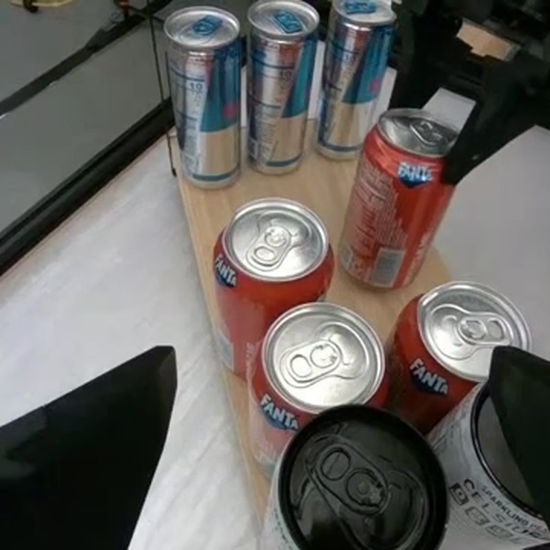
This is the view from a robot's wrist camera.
Would a rightward motion of the gripper carry it away from the black-topped can @ [356, 477]? Format: JSON
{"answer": false}
When the red Fanta can @ [317, 359] is moved to the black-topped can @ [356, 477], is the motion up or down in the image? Format: JSON
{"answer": "down"}
Hey, if I nudge the gripper 50 millimeters forward, are the fingertips going to end up short of the black-topped can @ [356, 477]? Format: JSON
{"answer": false}
